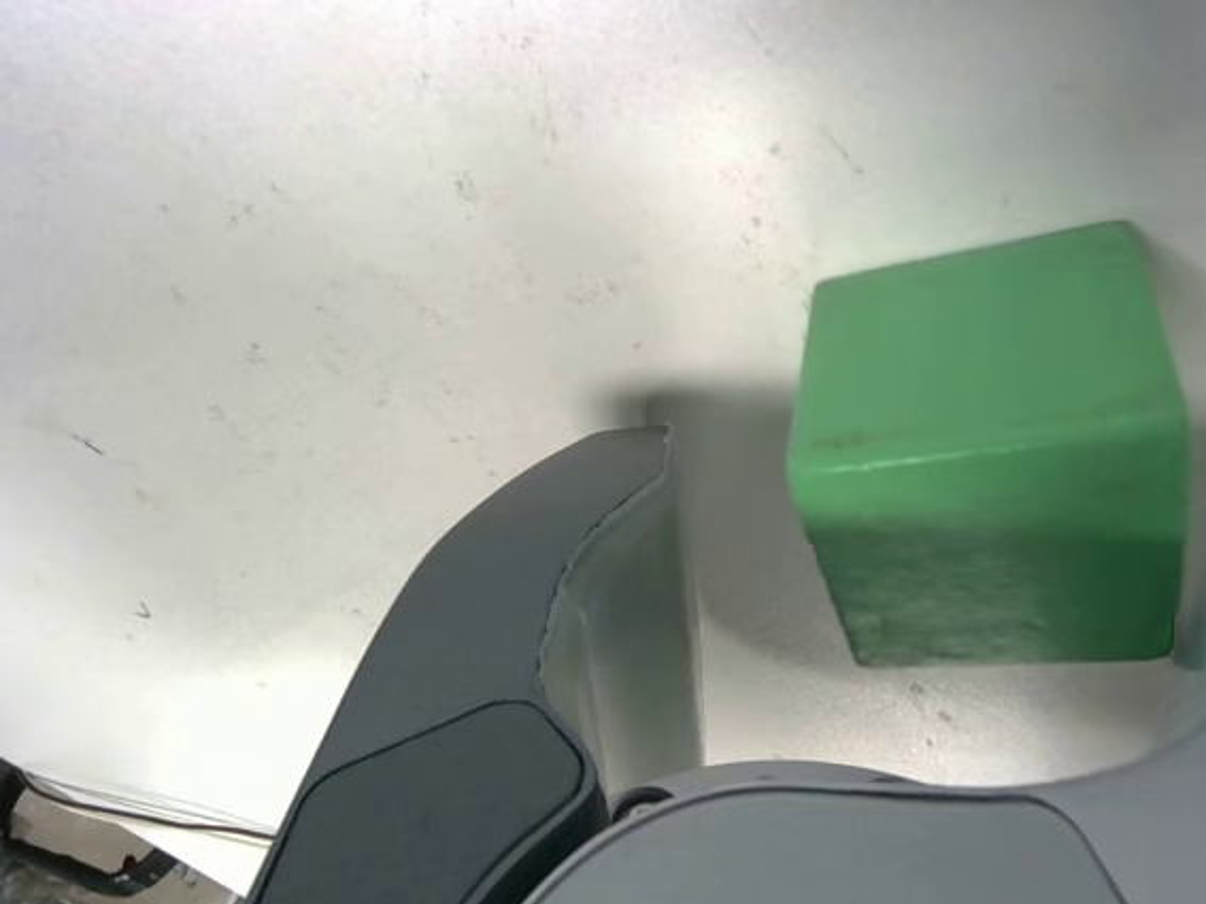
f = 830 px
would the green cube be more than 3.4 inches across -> No.
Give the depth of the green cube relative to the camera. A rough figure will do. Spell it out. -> Three inches.
